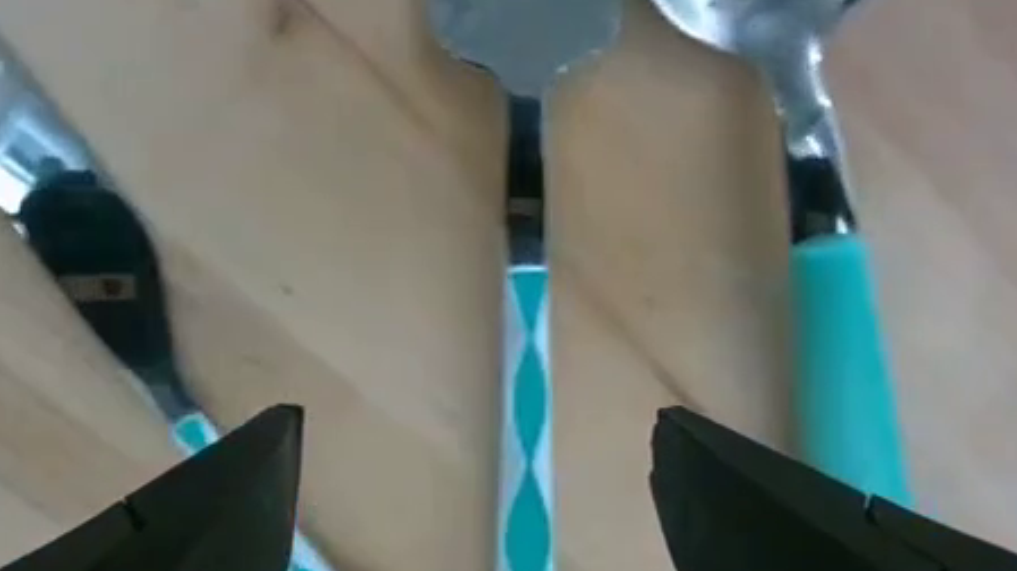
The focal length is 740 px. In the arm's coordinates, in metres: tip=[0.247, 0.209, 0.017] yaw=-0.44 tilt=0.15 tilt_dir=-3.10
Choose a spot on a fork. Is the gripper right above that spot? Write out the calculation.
Fork: pixel (522, 370)
Where the gripper would land: (501, 369)
Offset right in the image ≈ 0.003 m
Offset up in the image ≈ 0.000 m
Image right, in the arm's axes = (cos(yaw), sin(yaw)) = (cos(-0.44), sin(-0.44)) = (0.905, -0.426)
Image up, in the arm's axes = (-sin(yaw), cos(yaw)) = (0.426, 0.905)
Move = offset right × image right + offset up × image up = 0.003 × (0.905, -0.426) + 0.000 × (0.426, 0.905) = (0.003, -0.001) m
New position = tip + move = (0.247, 0.209) + (0.003, -0.001) = (0.250, 0.208) m
Length of the move = √(0.003² + (-0.001)²) = 0.003 m
Lined up (within 0.02 m)? 0.003 < 0.02, so yes
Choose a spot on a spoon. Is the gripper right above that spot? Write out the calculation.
Spoon: pixel (812, 166)
Where the gripper would land: (501, 369)
Offset right in the image ≈ 0.047 m
Offset up in the image ≈ 0.037 m
Image right, in the arm's axes = (cos(yaw), sin(yaw)) = (cos(-0.44), sin(-0.44)) = (0.905, -0.426)
Image up, in the arm's axes = (-sin(yaw), cos(yaw)) = (0.426, 0.905)
Move = offset right × image right + offset up × image up = 0.047 × (0.905, -0.426) + 0.037 × (0.426, 0.905) = (0.058, 0.013) m
New position = tip + move = (0.247, 0.209) + (0.058, 0.013) = (0.305, 0.222) m
Length of the move = √(0.058² + 0.013²) = 0.059 m
Lined up (within 0.02 m)? 0.059 ≥ 0.02, so no
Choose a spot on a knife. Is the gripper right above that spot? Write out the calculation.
Knife: pixel (41, 166)
Where the gripper would land: (501, 369)
Offset right in the image ≈ -0.081 m
Offset up in the image ≈ 0.035 m
Image right, in the arm's axes = (cos(yaw), sin(yaw)) = (cos(-0.44), sin(-0.44)) = (0.905, -0.426)
Image up, in the arm's axes = (-sin(yaw), cos(yaw)) = (0.426, 0.905)
Move = offset right × image right + offset up × image up = -0.081 × (0.905, -0.426) + 0.035 × (0.426, 0.905) = (-0.058, 0.066) m
New position = tip + move = (0.247, 0.209) + (-0.058, 0.066) = (0.189, 0.275) m
Length of the move = √((-0.058)² + 0.066²) = 0.088 m
Lined up (within 0.02 m)? 0.088 ≥ 0.02, so no
